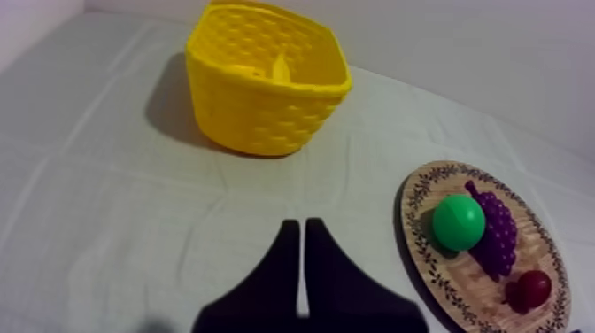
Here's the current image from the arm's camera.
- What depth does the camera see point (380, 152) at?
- About 513 mm
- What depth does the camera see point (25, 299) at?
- About 209 mm
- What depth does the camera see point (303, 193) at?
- About 406 mm
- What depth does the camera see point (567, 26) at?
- About 617 mm
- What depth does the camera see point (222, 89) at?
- About 343 mm
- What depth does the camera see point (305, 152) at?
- About 467 mm
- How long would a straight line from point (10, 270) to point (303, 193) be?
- About 333 mm
